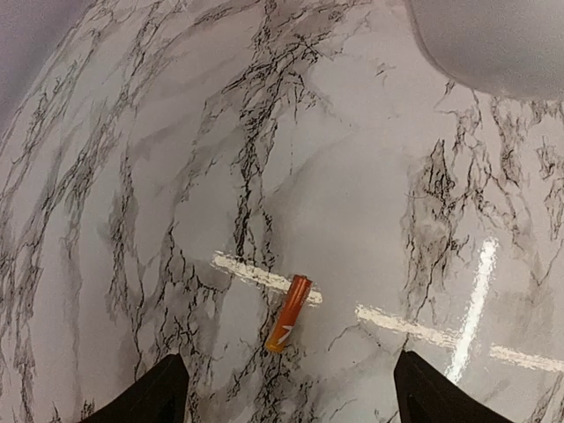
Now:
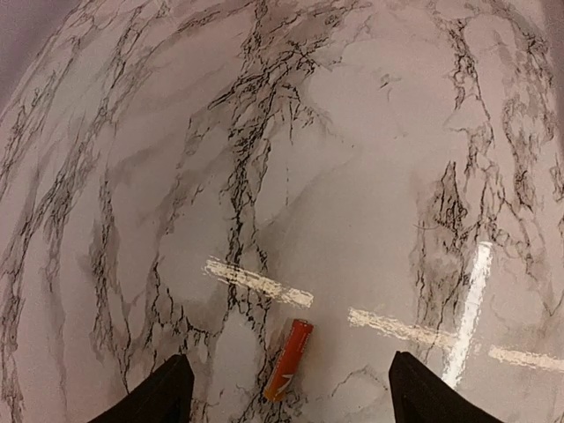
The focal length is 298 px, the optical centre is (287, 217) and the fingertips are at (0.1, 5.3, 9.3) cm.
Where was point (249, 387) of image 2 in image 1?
[252, 341]
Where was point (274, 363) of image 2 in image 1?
[276, 317]
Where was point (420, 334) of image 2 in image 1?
[411, 294]
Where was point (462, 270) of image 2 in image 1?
[450, 236]
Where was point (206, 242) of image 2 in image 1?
[218, 208]
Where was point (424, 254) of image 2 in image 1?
[414, 220]
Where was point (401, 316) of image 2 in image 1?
[393, 276]
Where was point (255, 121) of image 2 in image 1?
[263, 103]
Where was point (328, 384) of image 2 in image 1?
[324, 339]
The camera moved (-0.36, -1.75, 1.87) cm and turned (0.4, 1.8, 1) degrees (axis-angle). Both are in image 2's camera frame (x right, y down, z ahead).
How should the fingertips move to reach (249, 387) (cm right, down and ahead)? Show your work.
In image 1: (252, 341)
Lens distortion: too large to triangulate
Estimated depth ≈ 13.7 cm
Right of the camera ≈ -2.0 cm
Down from the camera ≈ 8.8 cm
Offset = (right, down, depth) − fingertips = (-2.0, 8.8, 13.7) − (0.1, 5.3, 9.3) = (-2.1, 3.5, 4.4) cm
Would the fingertips close on that exact spot? no
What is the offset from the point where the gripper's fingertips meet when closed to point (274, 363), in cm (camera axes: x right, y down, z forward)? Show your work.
In image 1: (276, 317)
Lens distortion: too large to triangulate
Estimated depth ≈ 13.9 cm
Right of the camera ≈ -0.6 cm
Down from the camera ≈ 7.4 cm
Offset = (right, down, depth) − fingertips = (-0.6, 7.4, 13.9) − (0.1, 5.3, 9.3) = (-0.7, 2.1, 4.6) cm
Would the fingertips close on that exact spot? no
